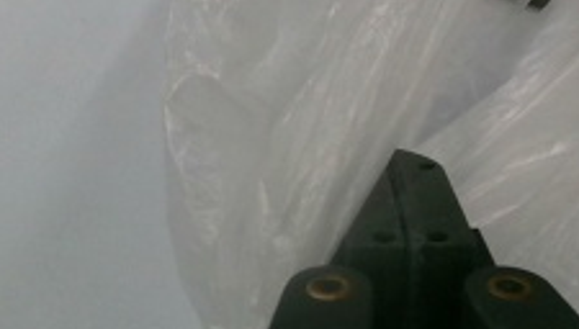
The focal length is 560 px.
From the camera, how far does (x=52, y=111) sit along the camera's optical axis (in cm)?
15.2

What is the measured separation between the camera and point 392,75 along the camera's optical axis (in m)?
0.12

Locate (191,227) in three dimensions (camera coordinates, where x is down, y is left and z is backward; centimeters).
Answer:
(1.3, 2.0, -11.8)

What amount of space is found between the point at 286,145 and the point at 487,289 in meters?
0.06

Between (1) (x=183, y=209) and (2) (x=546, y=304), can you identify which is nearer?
(2) (x=546, y=304)

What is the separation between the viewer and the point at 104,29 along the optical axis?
0.520ft

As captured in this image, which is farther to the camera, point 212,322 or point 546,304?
point 212,322

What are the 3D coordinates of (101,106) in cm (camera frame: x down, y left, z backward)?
(-1.5, 4.9, -15.0)

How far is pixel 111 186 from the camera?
0.467 feet

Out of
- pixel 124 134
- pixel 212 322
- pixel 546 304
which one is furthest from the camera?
pixel 124 134

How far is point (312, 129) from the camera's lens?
120 mm

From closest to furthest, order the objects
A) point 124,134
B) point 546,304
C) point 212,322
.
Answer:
point 546,304, point 212,322, point 124,134

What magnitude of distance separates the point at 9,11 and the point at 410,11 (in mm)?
114

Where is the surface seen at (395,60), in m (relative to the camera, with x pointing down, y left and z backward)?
(-0.024, -0.024, -0.125)

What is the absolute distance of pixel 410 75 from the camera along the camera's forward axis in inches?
4.84

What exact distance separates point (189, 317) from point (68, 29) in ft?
0.30

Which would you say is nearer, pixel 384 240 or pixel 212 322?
pixel 384 240

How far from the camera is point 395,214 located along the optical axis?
0.284ft

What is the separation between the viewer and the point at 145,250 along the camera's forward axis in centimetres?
13.4

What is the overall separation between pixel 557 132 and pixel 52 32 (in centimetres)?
13.5

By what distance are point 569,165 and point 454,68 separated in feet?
0.11

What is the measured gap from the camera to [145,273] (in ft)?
0.44
